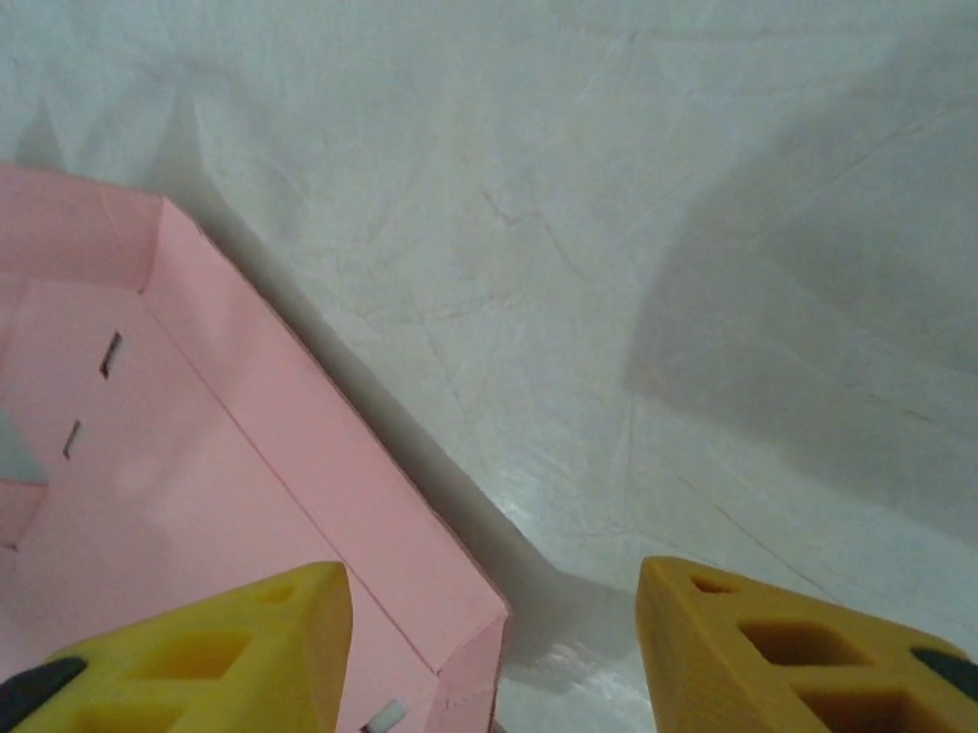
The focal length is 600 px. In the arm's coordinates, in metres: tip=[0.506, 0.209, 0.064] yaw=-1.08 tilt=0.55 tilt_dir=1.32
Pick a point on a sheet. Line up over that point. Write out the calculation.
Sheet: pixel (228, 443)
Spot straight below the gripper: (573, 508)
Offset right in the image ~ -0.106 m
Offset up in the image ~ 0.006 m
Image right, in the arm's axes = (cos(yaw), sin(yaw)) = (cos(-1.08), sin(-1.08)) = (0.471, -0.882)
Image up, in the arm's axes = (-sin(yaw), cos(yaw)) = (0.882, 0.471)
Move = offset right * image right + offset up * image up = -0.106 * (0.471, -0.882) + 0.006 * (0.882, 0.471) = (-0.045, 0.096) m
Target = tip + move = (0.506, 0.209) + (-0.045, 0.096) = (0.461, 0.305) m
Length of the move = sqrt((-0.045)**2 + 0.096**2) = 0.106 m
Lined up before the move (within 0.02 m)? 0.106 >= 0.02, so no
